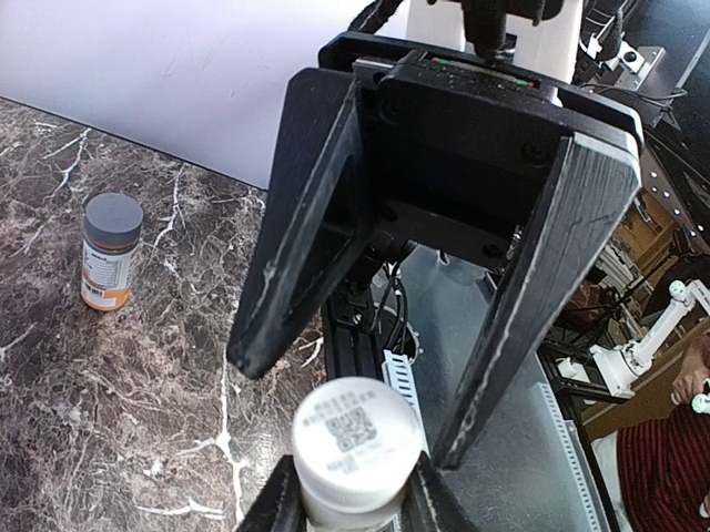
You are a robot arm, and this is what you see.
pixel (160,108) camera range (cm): 55.4
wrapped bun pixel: wrapped bun not found
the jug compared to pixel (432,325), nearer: not found
